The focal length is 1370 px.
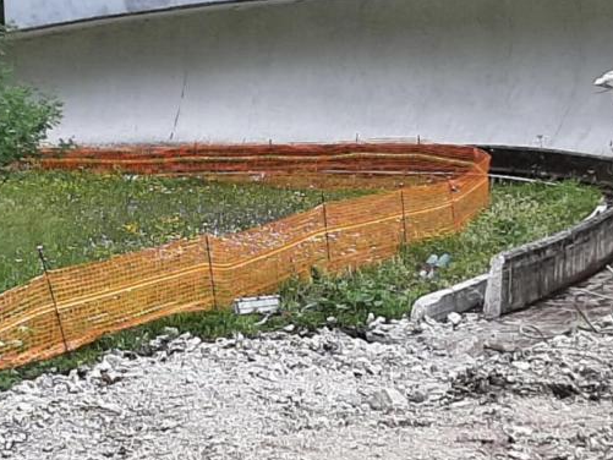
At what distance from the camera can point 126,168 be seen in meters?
22.0

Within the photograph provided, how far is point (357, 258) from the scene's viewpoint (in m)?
13.4

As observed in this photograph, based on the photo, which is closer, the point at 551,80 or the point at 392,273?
the point at 392,273

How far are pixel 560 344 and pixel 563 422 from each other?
1.49 metres

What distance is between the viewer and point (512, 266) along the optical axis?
1201 centimetres

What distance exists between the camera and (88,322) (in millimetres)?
10533

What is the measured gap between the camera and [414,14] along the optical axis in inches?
912

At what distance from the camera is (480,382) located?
27.7 feet

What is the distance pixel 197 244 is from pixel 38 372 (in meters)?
2.57

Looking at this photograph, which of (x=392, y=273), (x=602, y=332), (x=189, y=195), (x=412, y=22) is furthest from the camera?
(x=412, y=22)

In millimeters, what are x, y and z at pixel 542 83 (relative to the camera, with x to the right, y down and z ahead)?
(3804, -2347, 22208)

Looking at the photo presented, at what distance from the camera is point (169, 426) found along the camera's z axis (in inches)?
326

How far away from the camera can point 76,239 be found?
52.4 feet

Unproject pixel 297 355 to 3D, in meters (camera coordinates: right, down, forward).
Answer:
(-0.06, 0.91, 9.93)

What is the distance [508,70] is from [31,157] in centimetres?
1157

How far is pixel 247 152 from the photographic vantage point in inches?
865

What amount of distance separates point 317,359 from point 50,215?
886 centimetres

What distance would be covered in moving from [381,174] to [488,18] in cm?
369

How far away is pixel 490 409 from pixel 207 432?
1673 mm

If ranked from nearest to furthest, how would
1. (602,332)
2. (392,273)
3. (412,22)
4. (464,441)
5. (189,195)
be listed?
(464,441) < (602,332) < (392,273) < (189,195) < (412,22)

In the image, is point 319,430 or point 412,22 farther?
point 412,22

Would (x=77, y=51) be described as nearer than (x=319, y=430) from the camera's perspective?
No

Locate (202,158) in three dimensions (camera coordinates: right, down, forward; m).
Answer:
(-1.65, -1.13, 21.96)
